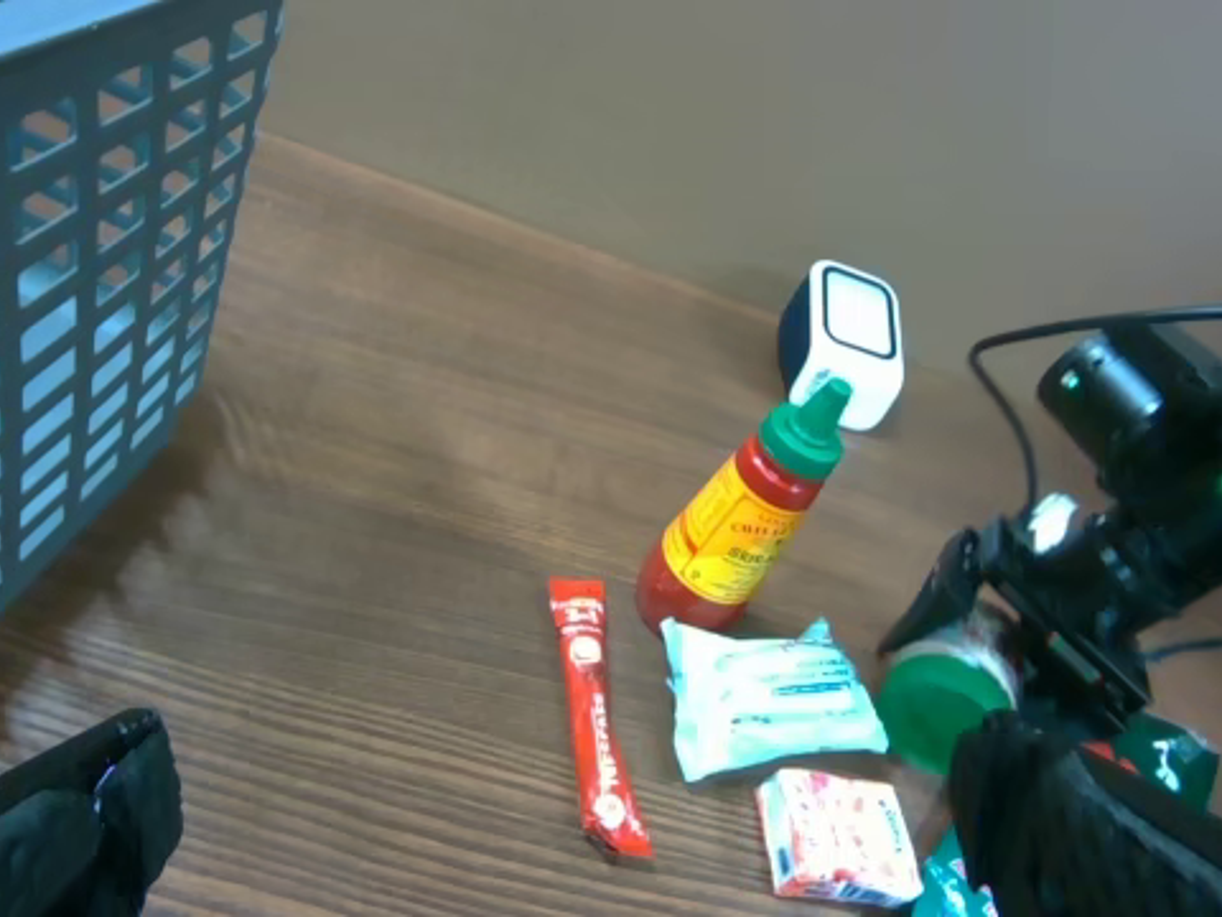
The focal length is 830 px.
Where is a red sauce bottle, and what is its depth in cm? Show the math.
Position in the image: (714, 556)
Edges: (710, 481), (792, 532)
Apparent size = √((792 - 710)² + (532 - 481)²) = 97 px
Real size ≈ 4.9 cm
Depth = focal length · real size / apparent size = 830 · 4.9 / 97 = 41.9 cm
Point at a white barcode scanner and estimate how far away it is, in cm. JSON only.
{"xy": [838, 327], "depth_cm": 69.1}
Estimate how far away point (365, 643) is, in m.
0.416
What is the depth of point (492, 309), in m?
0.656
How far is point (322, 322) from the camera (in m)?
0.575
